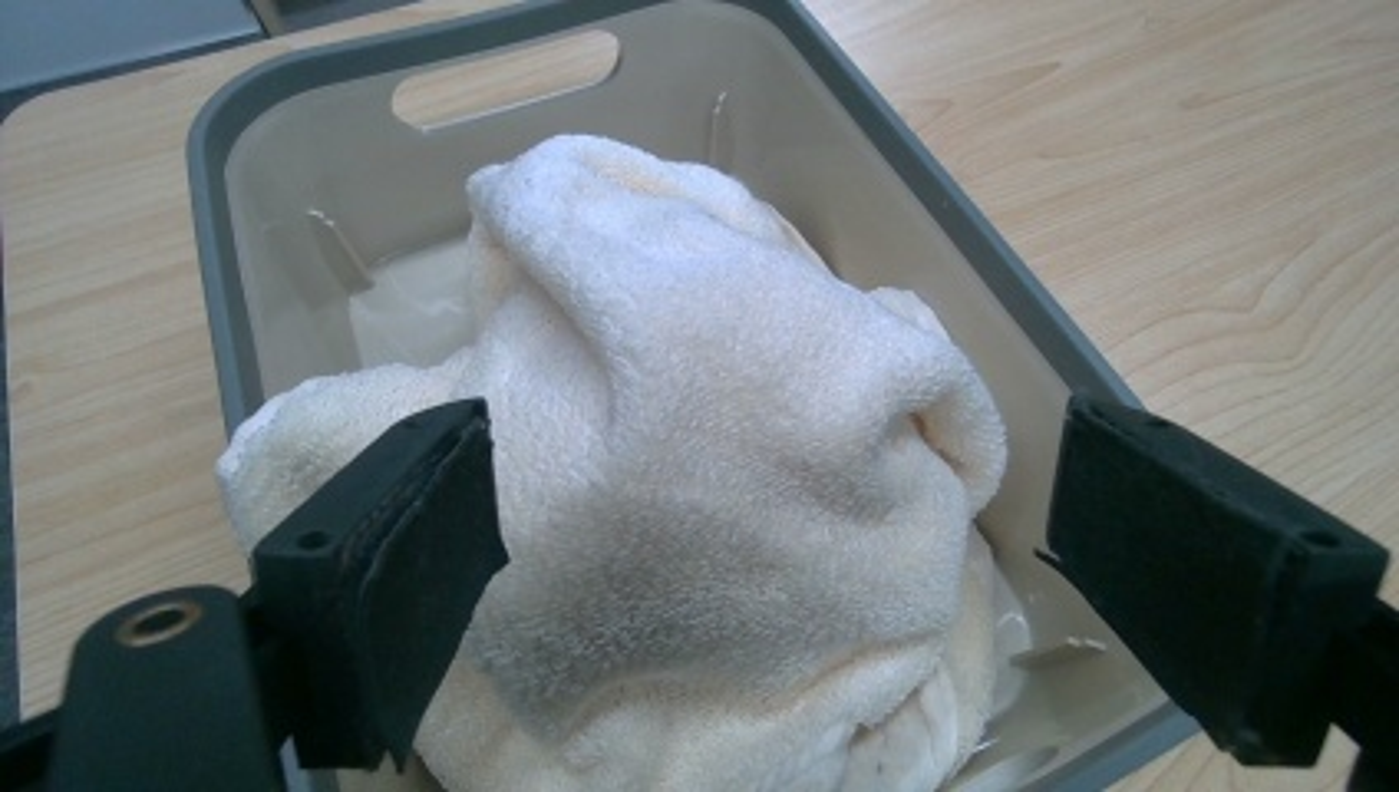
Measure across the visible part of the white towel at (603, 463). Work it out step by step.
Actual size ≈ 16.7 cm
Opposite edges: (222, 463), (1001, 463)
Size in pixels = 1001 - 222 = 779 px
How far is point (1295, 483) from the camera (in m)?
0.255
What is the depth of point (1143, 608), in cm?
8.0
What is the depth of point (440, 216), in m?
0.284
